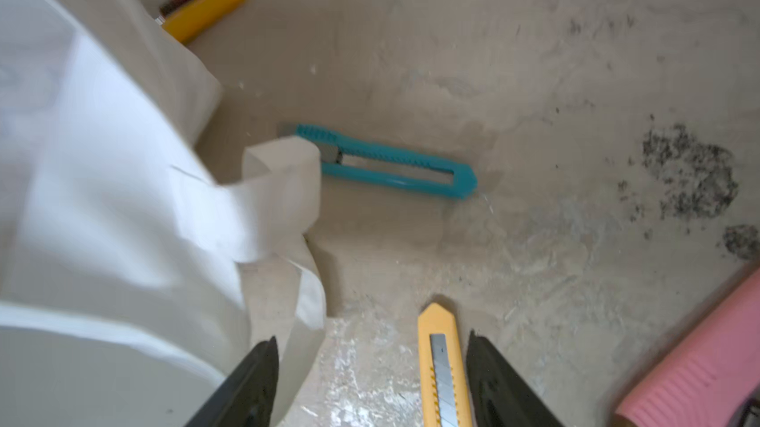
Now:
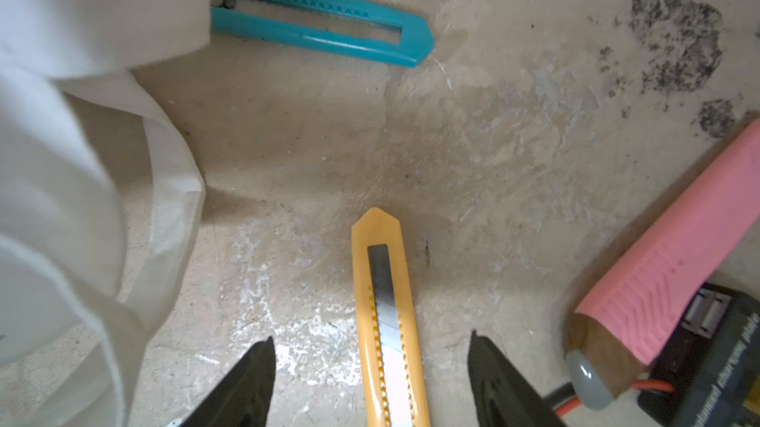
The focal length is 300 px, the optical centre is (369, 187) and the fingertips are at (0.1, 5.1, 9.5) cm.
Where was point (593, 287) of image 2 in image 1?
[632, 390]
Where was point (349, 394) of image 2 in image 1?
out of view
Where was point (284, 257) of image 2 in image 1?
[367, 336]
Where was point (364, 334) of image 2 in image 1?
[427, 407]
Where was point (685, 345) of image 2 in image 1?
out of view
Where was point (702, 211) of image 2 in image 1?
[733, 329]
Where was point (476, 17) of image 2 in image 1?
[510, 161]
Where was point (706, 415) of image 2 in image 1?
out of view
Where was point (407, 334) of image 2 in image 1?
[462, 412]
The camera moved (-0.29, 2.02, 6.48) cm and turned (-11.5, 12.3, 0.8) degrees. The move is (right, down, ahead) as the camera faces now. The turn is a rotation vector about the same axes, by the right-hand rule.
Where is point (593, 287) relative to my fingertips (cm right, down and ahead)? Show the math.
Match in image 1: (632, 390)
Lens distortion: small
Corrected for the turn = (632, 390) rotated by (11.5, -12.3, -0.8) degrees = (519, 289)
Parallax in x = 519 - 593 = -74 px
Pixels from centre = 519 - 369 = 150 px
Depth = (focal length × move right - pixels from centre × move ahead) / parallax = (300 × (-0.29) - 150 × 6.48) / (-74) = (-87 - 972) / (-74) = -1059 / (-74) = 14.3 cm
Right of the camera ≈ 10.7 cm
Down from the camera ≈ 4.5 cm
Offset = (right, down, depth) - fingertips = (10.7, 4.5, 14.3) - (0.1, 5.1, 9.5) = (10.6, -0.6, 4.8) cm
Between the fingers? no
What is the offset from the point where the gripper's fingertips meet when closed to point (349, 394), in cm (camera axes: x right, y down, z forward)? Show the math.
Match in image 1: out of view, so can't triangulate
Depth by eye ≈ 15.2 cm
Right of the camera ≈ -1.1 cm
Down from the camera ≈ 9.8 cm
Offset = (right, down, depth) - fingertips = (-1.1, 9.8, 15.2) - (0.1, 5.1, 9.5) = (-1.2, 4.7, 5.7) cm
Between the fingers? no
